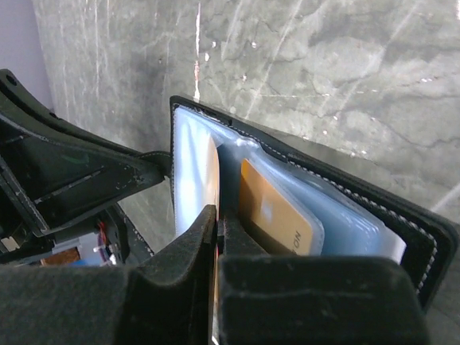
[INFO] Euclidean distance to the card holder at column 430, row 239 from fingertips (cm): 8.6
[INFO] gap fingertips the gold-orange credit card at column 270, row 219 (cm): 3.5
